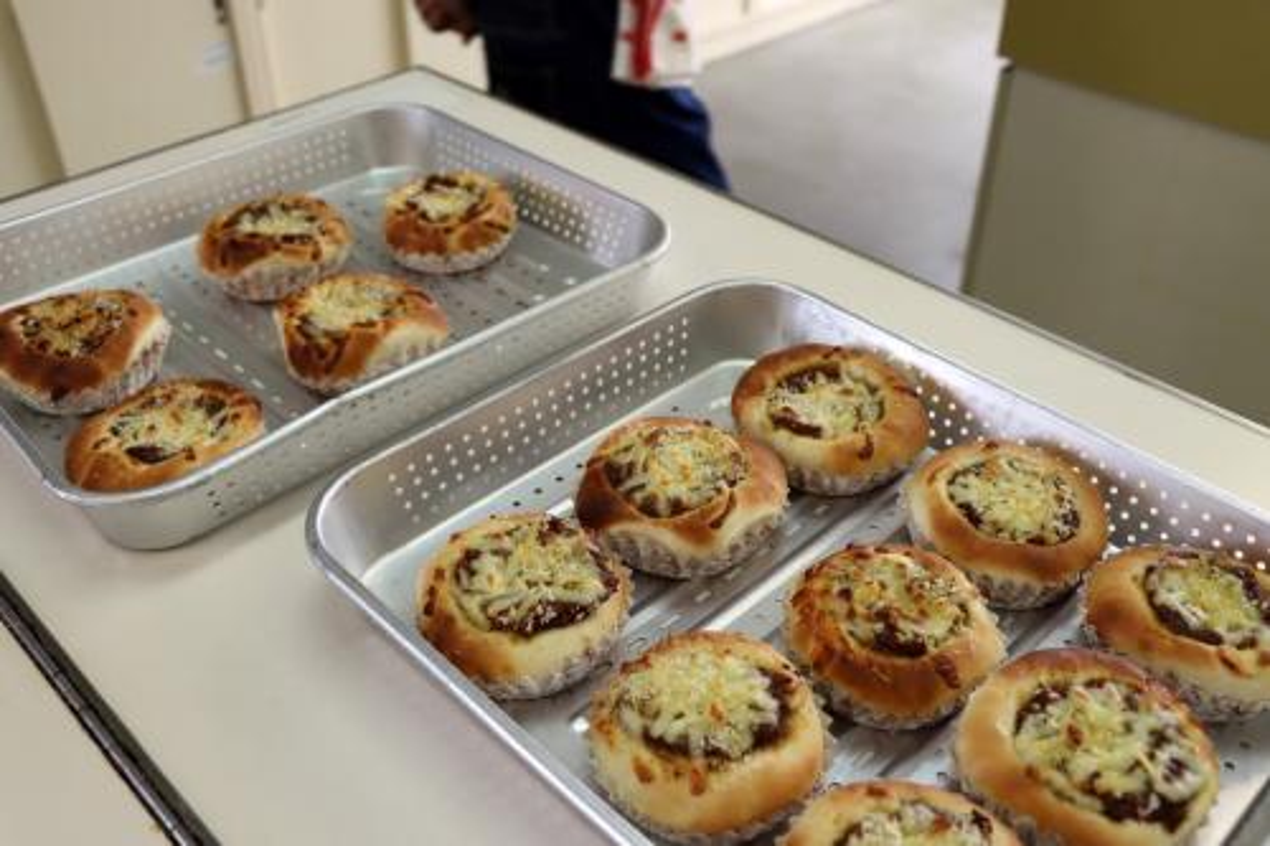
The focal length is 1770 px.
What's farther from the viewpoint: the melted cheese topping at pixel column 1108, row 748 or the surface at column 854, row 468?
surface at column 854, row 468
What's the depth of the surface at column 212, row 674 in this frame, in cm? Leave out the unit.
64.5
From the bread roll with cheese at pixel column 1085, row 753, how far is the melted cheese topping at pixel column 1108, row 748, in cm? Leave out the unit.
0.8
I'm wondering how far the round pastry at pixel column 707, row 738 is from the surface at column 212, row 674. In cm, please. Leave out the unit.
18.4
